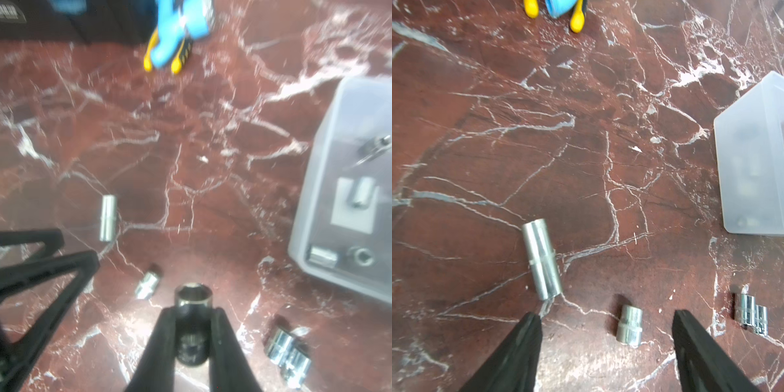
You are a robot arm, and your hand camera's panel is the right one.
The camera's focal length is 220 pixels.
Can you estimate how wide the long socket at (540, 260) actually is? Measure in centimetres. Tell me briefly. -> Edge to edge, the long socket at (540, 260) spans 1.7 cm.
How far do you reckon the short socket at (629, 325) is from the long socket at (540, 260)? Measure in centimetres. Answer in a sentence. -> The long socket at (540, 260) lies at a distance from the short socket at (629, 325) of about 7.9 cm.
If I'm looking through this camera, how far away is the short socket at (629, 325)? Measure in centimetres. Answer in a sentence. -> The estimated depth of the short socket at (629, 325) from the camera is 15.9 cm.
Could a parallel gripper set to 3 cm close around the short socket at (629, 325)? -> yes
